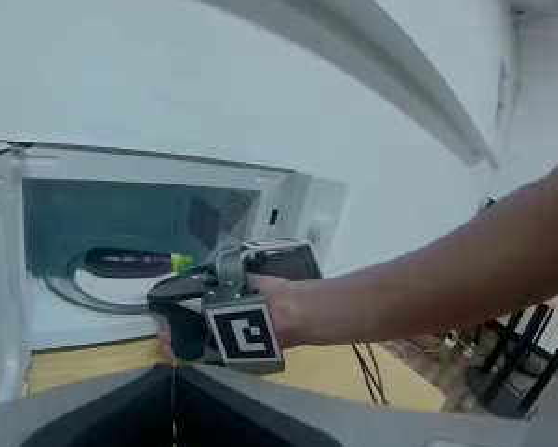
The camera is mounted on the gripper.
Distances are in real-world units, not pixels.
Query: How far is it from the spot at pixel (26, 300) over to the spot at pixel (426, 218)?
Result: approximately 81.3 inches
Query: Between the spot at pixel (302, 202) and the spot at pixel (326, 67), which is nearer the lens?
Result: the spot at pixel (302, 202)
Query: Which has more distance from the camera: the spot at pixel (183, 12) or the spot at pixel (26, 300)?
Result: the spot at pixel (183, 12)
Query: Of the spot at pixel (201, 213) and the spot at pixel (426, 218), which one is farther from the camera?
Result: the spot at pixel (426, 218)
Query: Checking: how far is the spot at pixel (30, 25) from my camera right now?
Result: approximately 12.1 inches
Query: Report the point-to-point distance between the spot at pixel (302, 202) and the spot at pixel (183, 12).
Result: approximately 19.6 inches
